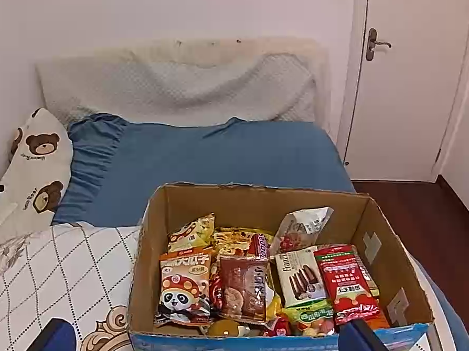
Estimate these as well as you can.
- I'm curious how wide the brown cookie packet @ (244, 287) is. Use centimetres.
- That'd be about 5.7 cm.
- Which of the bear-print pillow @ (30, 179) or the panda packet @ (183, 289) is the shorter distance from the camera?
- The nearer one is the panda packet.
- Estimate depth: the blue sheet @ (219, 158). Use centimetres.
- 137.9 cm or so.
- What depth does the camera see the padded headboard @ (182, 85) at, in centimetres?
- It's roughly 153.4 cm from the lens.
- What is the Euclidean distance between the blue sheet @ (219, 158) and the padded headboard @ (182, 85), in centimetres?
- roughly 48.4 cm
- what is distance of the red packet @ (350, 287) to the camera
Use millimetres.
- That's 389 mm.
